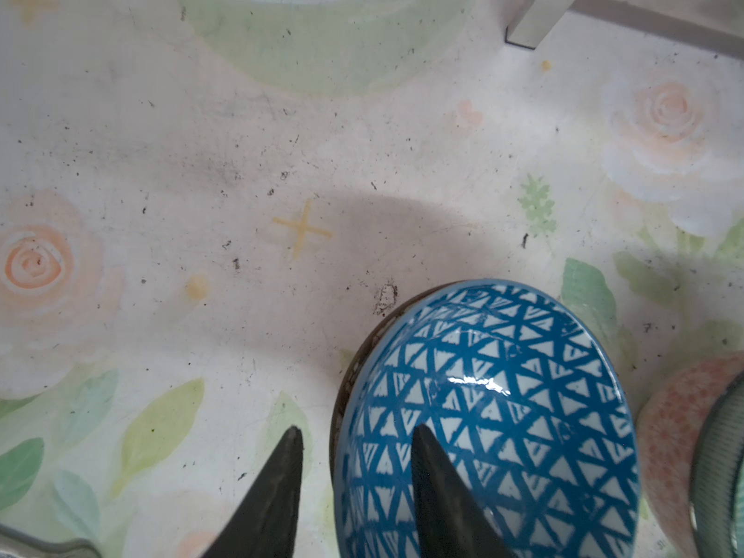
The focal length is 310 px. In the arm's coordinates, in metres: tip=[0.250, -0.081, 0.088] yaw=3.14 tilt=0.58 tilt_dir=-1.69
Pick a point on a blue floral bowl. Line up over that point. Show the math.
Blue floral bowl: pixel (486, 365)
Going straight down, the gripper lands at: (345, 385)
Offset right in the picture ≈ 0.065 m
Offset up in the picture ≈ 0.014 m
Picture right, in the arm's axes = (cos(yaw), sin(yaw)) = (cos(3.14), sin(3.14)) = (-1.000, 0.002)
Picture up, in the arm's axes = (-sin(yaw), cos(yaw)) = (-0.002, -1.000)
Move = offset right × picture right + offset up × picture up = 0.065 × (-1.000, 0.002) + 0.014 × (-0.002, -1.000) = (-0.065, -0.014) m
Target = tip + move = (0.250, -0.081) + (-0.065, -0.014) = (0.185, -0.095) m
Length of the move = √((-0.065)² + (-0.014)²) = 0.066 m
Lined up before the move (within 0.02 m)? 0.066 ≥ 0.02, so no
